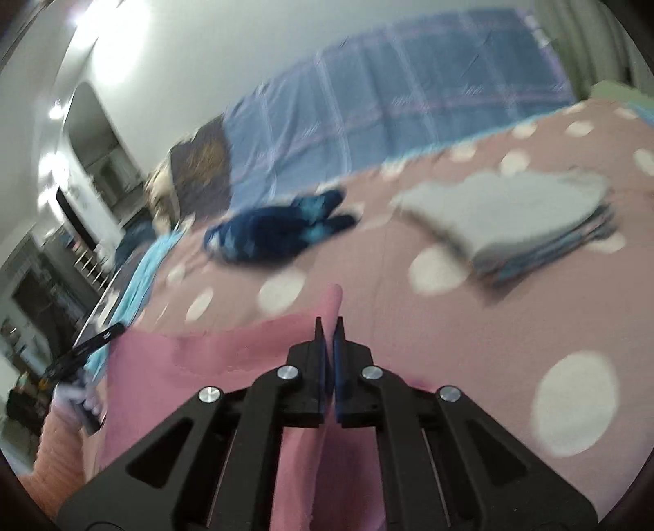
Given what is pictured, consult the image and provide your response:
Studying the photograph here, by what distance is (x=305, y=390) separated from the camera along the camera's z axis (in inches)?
2.88

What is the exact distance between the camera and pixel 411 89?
2.112ft

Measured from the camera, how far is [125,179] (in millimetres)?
2984

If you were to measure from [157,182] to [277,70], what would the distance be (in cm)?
92.8

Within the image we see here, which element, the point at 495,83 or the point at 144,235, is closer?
the point at 495,83

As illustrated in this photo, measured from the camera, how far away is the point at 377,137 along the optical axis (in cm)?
71.6

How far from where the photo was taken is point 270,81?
2.834 ft

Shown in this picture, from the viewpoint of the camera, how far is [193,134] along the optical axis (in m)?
1.084

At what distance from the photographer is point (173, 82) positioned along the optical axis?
99.0 centimetres

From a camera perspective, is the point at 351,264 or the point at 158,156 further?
the point at 158,156

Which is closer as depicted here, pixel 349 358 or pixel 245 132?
pixel 349 358

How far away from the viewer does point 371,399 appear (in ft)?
0.229

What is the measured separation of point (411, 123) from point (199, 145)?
102.1 centimetres

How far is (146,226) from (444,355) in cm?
149.5

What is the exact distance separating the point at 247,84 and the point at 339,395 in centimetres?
130.1

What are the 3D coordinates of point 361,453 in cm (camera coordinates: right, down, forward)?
(2.2, 11.9, 11.8)

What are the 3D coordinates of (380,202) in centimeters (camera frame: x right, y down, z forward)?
(11.3, -11.6, 49.9)

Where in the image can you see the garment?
(196, 367)
